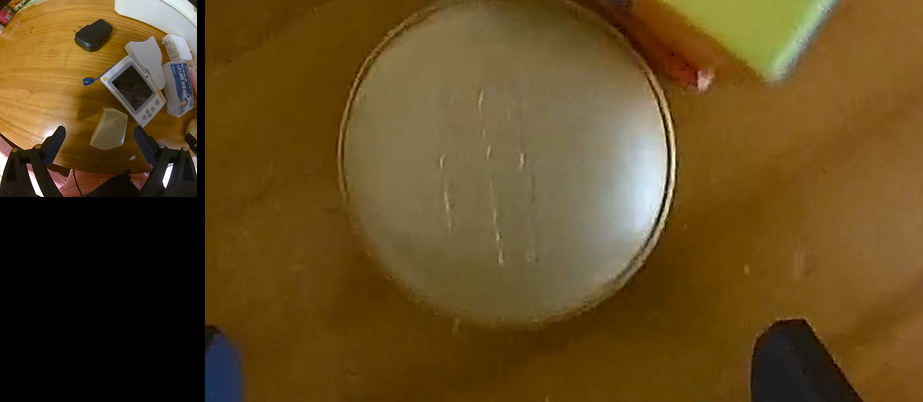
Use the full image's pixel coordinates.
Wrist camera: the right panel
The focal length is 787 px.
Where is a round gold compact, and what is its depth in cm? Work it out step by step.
Position in the image: (508, 151)
Edge pixels: (337, 141), (675, 174)
Span in the image = √((675 − 337)² + (174 − 141)²) = 340 px
Actual span ≈ 5.4 cm
Depth = focal length × actual span / span in the image = 787 × 5.4 / 340 = 12.5 cm
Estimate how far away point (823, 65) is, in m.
0.128
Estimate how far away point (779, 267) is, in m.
0.131
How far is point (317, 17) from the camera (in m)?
0.143
